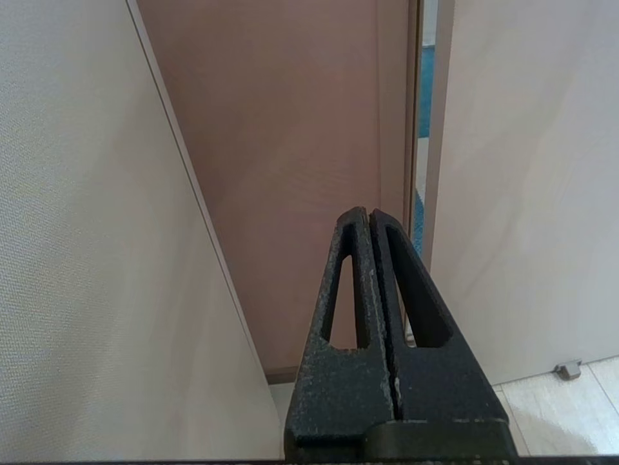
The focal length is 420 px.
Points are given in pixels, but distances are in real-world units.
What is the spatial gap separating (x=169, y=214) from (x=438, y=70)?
12.44 inches

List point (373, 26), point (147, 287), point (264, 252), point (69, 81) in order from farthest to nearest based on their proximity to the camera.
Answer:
point (264, 252)
point (373, 26)
point (147, 287)
point (69, 81)

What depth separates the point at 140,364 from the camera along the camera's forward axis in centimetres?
32.2

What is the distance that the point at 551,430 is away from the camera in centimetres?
77.2

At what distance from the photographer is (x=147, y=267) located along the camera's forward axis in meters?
0.36

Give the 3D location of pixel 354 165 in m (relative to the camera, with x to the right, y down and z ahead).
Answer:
(0.065, -0.097, 0.605)

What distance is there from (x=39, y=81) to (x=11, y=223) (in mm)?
88

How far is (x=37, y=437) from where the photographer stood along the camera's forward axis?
211 mm

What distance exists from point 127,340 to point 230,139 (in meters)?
0.33

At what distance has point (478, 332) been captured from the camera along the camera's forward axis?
2.428 feet

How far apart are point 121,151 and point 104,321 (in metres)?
0.13

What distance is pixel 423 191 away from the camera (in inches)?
23.54

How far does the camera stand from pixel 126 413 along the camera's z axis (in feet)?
0.96

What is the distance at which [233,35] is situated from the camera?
0.48m

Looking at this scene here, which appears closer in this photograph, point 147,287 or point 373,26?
point 147,287

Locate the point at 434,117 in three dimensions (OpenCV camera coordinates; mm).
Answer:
(143, -132, 479)

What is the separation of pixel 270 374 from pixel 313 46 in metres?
0.72

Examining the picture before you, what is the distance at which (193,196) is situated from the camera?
1.637ft

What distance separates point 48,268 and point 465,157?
17.07 inches

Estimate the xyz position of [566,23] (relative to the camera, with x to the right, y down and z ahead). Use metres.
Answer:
(0.252, -0.205, 0.403)

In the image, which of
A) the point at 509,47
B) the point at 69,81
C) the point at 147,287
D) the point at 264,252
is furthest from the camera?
the point at 264,252

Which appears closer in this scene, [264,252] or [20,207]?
[20,207]

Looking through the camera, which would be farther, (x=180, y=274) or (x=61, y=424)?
(x=180, y=274)
